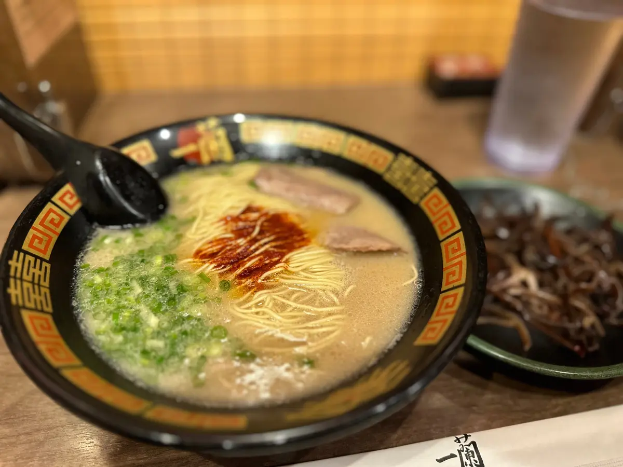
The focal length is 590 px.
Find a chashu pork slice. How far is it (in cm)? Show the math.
Pixel: (303, 190)
Edges: (256, 175), (353, 205)
Apparent size = sqrt((353 - 256)^2 + (205 - 175)^2) = 102 px
Actual size: about 5.0 cm
Depth = focal length * actual size / apparent size = 590 * 5.0 / 102 = 28.9 cm
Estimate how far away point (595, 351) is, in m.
0.26
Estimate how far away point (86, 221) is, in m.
0.26
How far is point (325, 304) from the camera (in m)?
0.24
